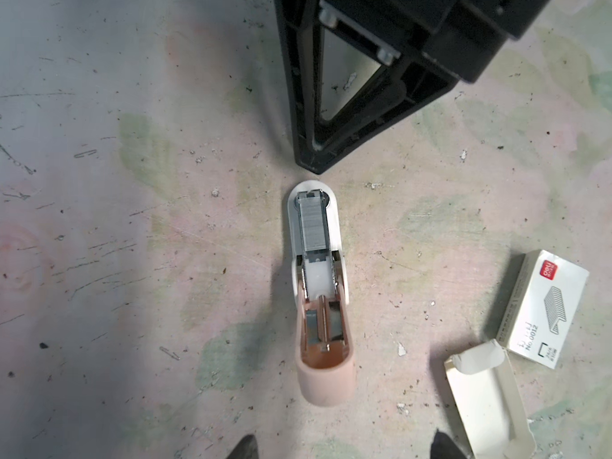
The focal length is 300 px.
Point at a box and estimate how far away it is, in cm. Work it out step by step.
Location: (549, 284)
Opposite edges: (523, 356), (560, 257)
Size in the image = √((560 − 523)² + (356 − 257)²) = 106 px
Actual size ≈ 5.4 cm
Depth = focal length × actual size / size in the image = 300 × 5.4 / 106 = 15.3 cm
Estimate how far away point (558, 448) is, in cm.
17.8
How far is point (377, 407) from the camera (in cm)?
17.4
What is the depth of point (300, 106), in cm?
12.0
